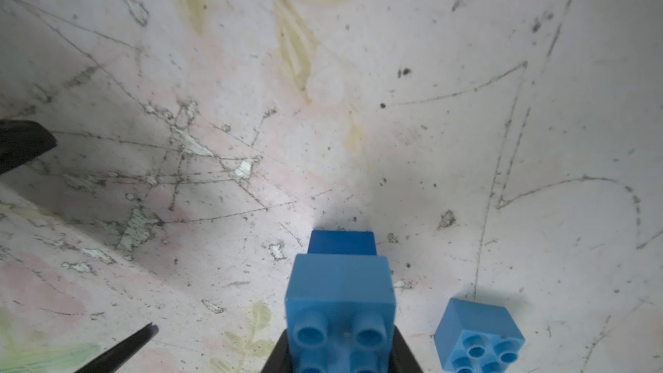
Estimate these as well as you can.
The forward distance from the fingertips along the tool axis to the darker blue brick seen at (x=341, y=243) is 3.6 cm.
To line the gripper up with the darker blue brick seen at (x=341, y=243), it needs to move 0.2 cm right.
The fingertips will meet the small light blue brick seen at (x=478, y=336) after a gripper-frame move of 7.2 cm right, 2.7 cm down and 2.3 cm forward.
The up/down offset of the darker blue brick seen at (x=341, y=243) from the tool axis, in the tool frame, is 1.7 cm up.
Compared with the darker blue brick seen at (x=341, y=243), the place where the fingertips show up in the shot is lower.
